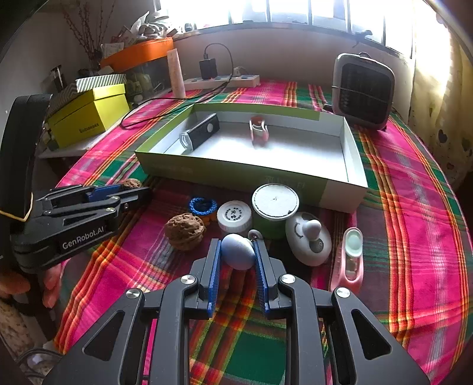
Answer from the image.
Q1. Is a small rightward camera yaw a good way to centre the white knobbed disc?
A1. yes

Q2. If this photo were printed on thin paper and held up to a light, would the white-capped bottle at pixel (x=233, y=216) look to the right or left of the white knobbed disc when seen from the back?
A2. right

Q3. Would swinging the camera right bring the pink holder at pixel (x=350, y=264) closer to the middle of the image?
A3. yes

